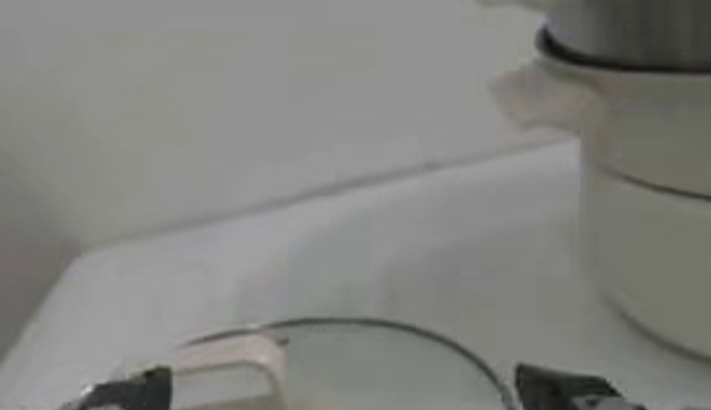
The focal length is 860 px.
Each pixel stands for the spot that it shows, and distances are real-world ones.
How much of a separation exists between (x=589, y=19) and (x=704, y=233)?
10.7 cm

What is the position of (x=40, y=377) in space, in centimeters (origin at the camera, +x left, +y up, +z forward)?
(21.0, -11.4, 56.0)

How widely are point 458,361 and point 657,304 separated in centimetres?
10.6

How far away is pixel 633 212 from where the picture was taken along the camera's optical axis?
417 mm

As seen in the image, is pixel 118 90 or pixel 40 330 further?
pixel 118 90

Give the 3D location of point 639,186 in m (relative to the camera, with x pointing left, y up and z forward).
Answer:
(-0.131, 0.009, 0.409)

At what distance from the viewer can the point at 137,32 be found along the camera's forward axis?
726 millimetres

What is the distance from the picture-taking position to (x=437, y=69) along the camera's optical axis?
742mm

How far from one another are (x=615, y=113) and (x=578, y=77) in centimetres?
2.5

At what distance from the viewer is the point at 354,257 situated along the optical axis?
62.5 centimetres

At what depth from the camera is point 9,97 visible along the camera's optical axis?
0.741m

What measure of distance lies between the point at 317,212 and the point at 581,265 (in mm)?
257

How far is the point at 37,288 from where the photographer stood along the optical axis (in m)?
0.800

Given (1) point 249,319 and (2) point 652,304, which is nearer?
(2) point 652,304

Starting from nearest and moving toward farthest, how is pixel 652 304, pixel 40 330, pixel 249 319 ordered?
pixel 652 304 < pixel 249 319 < pixel 40 330

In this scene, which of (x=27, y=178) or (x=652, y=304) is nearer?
(x=652, y=304)

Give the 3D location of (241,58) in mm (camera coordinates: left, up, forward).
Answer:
(99, 127, 736)

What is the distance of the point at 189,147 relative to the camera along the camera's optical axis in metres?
0.760

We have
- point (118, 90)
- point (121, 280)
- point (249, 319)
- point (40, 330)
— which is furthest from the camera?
point (118, 90)

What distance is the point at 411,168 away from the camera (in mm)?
769

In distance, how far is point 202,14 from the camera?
72.3 centimetres

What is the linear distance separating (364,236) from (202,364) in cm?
28.4

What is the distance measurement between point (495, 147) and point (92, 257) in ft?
1.209
